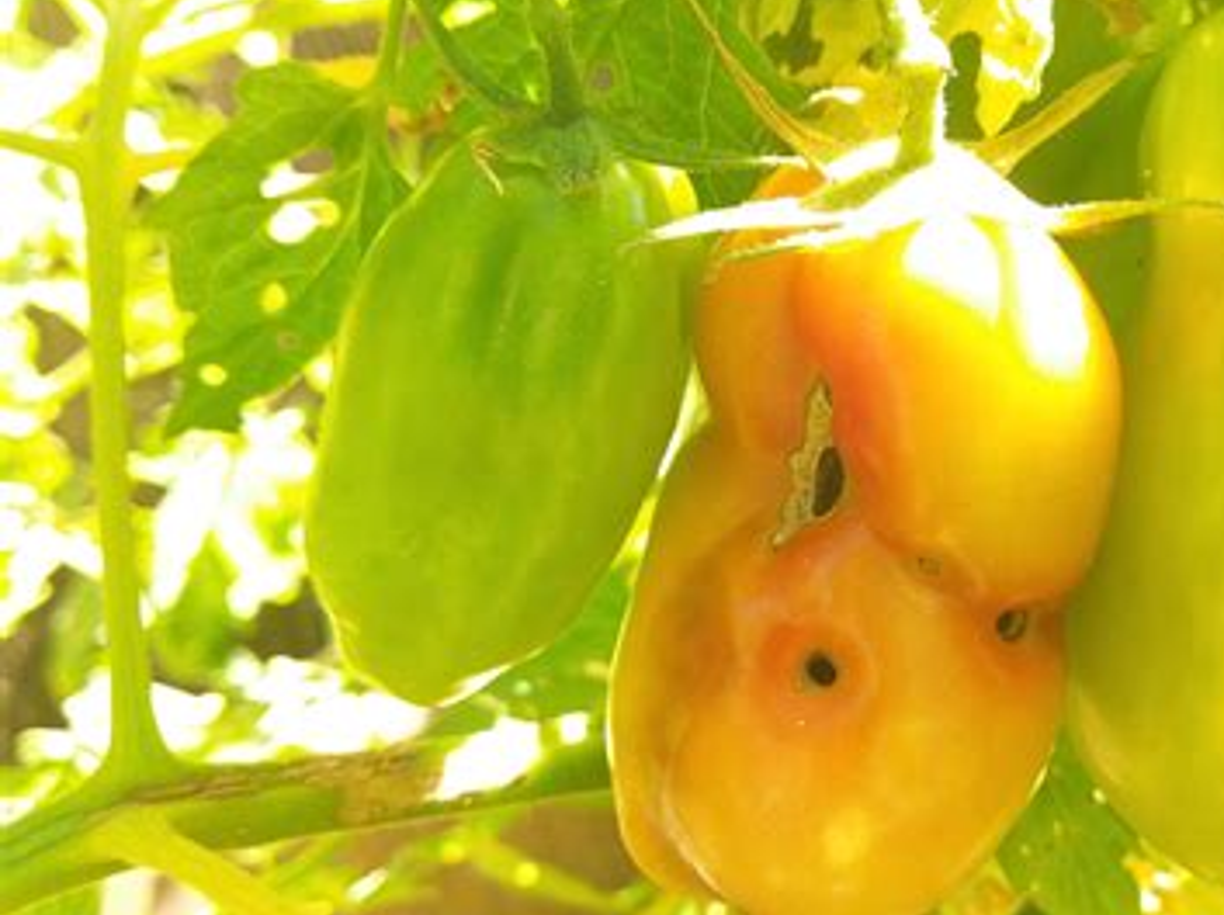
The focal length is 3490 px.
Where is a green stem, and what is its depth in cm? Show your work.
Location: (116, 417)
Opposite edges: (116, 1), (130, 785)
Size in pixels = √((130 - 116)² + (785 - 1)²) = 784 px
Actual size ≈ 8.2 cm
Distance = focal length · actual size / size in pixels = 3490 · 8.2 / 784 = 36.5 cm
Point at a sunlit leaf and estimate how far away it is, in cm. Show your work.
Location: (272, 237)
Opposite edges: (206, 428), (324, 74)
Size in pixels = √((324 - 206)² + (428 - 74)²) = 373 px
Actual size ≈ 4.3 cm
Distance = focal length · actual size / size in pixels = 3490 · 4.3 / 373 = 40.2 cm
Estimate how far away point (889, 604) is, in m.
0.329
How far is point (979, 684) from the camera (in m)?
0.331
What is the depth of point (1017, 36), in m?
0.341
